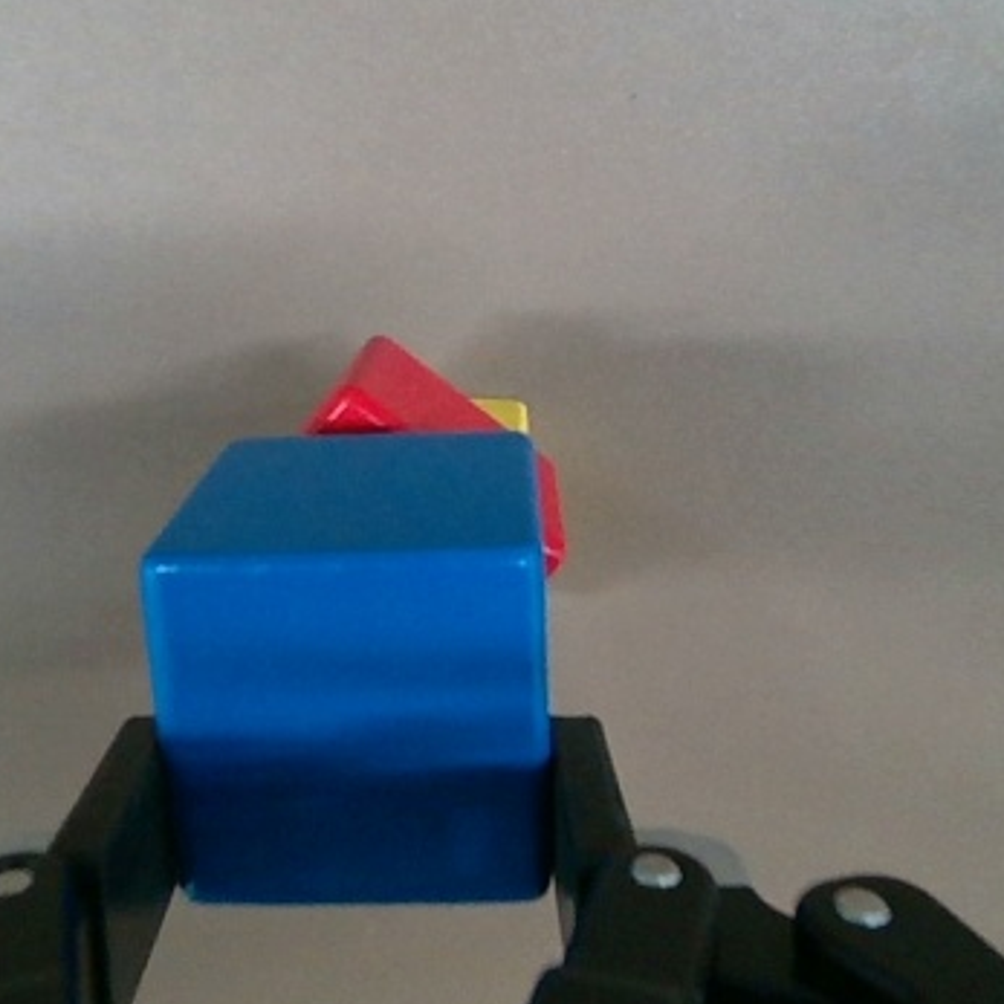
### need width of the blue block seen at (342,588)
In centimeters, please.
Around 5.0 cm.

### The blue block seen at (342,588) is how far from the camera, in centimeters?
Around 14.0 cm.

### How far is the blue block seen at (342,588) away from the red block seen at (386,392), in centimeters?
Around 6.9 cm.

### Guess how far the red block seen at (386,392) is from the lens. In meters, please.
Around 0.205 m.

